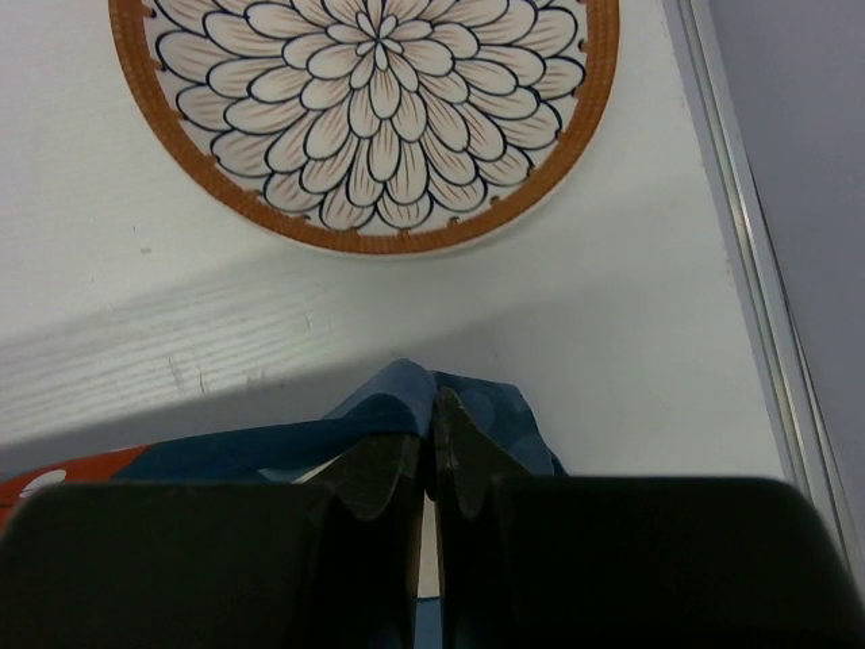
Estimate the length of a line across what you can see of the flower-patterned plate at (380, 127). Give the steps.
Physical size ≈ 17.8 cm
Edge pixels: (152, 127), (595, 127)
Apparent size = 595 - 152 = 443 px
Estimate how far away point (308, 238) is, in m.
0.209
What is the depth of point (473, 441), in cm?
9.7
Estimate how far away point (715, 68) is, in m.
0.286
